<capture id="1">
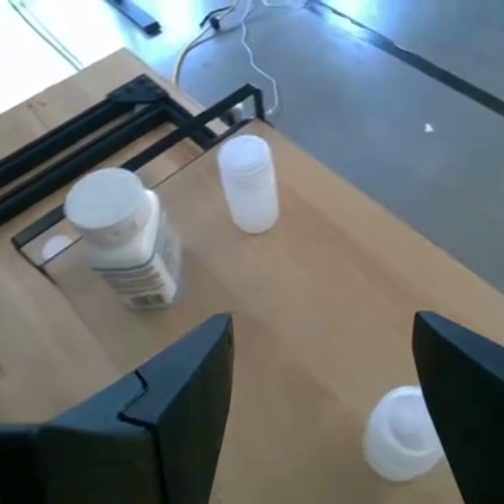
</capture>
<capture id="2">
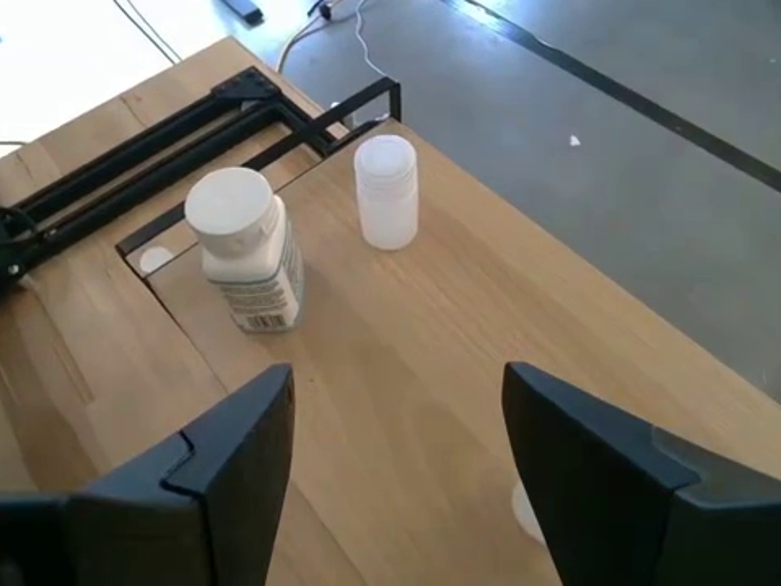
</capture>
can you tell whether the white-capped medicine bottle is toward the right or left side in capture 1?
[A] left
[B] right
A
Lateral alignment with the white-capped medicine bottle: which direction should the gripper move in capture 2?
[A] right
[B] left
B
